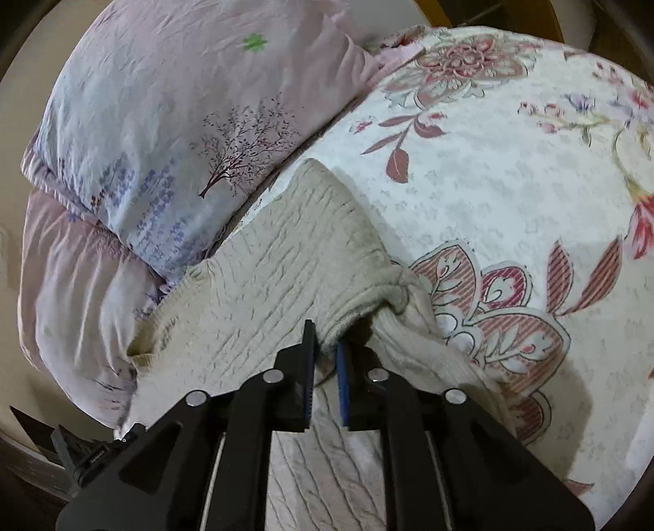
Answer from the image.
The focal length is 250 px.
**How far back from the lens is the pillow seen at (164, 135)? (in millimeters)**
About 193mm.

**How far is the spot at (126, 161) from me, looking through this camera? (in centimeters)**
The spot at (126, 161) sits about 19.4cm away.

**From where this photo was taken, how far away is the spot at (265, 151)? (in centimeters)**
24.3cm from the camera.

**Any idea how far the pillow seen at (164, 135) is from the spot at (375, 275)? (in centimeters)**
About 24.8cm, straight-line.

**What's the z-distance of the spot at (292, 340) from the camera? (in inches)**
Depth: 5.4in.

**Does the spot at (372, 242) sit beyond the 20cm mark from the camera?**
no

